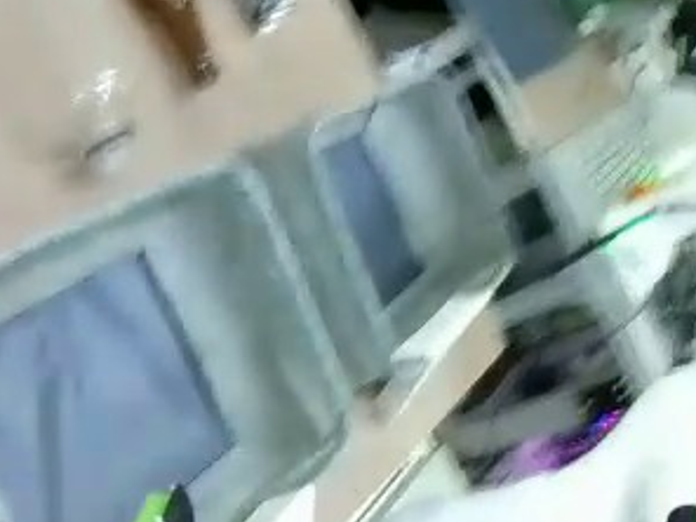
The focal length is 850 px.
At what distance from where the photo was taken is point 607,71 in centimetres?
245.6

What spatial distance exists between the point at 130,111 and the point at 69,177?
0.313 feet

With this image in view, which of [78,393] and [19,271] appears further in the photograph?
[78,393]

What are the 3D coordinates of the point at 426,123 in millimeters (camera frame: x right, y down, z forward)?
(82, -144, 883)

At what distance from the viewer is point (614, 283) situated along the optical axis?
185.6 cm

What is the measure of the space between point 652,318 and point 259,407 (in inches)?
60.92

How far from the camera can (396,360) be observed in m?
0.67

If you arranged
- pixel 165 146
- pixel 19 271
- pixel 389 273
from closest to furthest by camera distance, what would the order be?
pixel 19 271
pixel 165 146
pixel 389 273

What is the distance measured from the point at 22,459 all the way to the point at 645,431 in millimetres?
592

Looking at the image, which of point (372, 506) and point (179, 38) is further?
point (372, 506)

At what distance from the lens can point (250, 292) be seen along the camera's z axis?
60.8 cm

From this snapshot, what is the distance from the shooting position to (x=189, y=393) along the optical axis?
23.87 inches

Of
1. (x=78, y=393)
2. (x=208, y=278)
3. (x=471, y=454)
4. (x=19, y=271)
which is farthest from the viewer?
(x=471, y=454)

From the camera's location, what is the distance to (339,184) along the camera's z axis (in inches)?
33.00

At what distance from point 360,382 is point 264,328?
0.382ft

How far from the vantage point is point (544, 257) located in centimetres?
207.8

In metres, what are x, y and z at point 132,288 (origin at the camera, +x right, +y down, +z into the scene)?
(-0.155, 0.018, 0.601)

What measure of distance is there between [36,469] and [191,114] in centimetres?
34.8

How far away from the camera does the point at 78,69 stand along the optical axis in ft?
2.10

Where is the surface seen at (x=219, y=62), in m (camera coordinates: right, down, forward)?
(-0.120, -0.186, 0.777)

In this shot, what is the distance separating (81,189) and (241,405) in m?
0.20

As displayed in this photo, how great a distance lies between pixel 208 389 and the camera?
62.1 cm
